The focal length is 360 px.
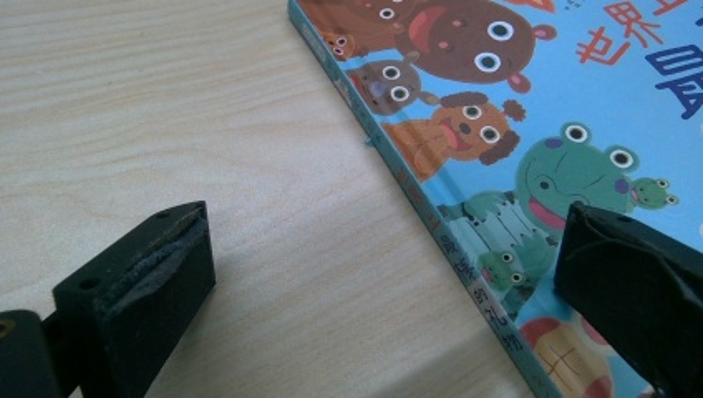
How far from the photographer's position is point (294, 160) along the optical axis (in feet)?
0.397

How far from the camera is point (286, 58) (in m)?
0.143

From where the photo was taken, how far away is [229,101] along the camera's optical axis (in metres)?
0.129

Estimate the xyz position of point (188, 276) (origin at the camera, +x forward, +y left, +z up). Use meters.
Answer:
(0.074, 0.034, -0.016)

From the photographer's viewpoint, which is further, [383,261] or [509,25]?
[509,25]

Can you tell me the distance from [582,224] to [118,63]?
15.7cm

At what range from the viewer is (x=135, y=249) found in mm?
64

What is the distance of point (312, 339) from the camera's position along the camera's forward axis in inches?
3.74

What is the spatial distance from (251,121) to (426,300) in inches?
3.28

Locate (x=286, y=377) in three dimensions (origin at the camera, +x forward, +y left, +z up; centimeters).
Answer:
(9.0, 1.6, -4.5)

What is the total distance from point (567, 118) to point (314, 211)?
0.096m

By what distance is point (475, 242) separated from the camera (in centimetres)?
9.8

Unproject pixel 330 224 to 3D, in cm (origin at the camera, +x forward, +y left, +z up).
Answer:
(11.1, 0.6, -0.8)

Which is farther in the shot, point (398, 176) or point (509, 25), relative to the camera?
point (509, 25)

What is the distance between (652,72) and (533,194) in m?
0.093

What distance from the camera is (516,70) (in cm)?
13.8

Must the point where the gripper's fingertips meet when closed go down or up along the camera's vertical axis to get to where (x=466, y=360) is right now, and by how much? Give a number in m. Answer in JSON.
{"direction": "down", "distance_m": 0.037}

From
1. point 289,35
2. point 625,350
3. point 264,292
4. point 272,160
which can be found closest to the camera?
point 625,350

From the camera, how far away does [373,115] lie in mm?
126

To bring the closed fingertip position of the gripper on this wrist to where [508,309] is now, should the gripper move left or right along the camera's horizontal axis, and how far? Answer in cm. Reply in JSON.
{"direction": "right", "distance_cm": 3.0}

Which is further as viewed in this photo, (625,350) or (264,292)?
(264,292)

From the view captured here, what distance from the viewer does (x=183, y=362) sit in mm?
89

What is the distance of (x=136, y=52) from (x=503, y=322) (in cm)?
15.5

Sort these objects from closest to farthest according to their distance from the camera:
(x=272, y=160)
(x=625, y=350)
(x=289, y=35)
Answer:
(x=625, y=350), (x=272, y=160), (x=289, y=35)

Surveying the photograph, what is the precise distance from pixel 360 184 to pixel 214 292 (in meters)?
0.055

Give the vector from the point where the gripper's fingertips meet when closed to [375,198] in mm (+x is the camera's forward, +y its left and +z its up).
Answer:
(5, 2, 8)

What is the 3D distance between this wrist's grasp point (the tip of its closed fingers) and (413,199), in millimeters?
13
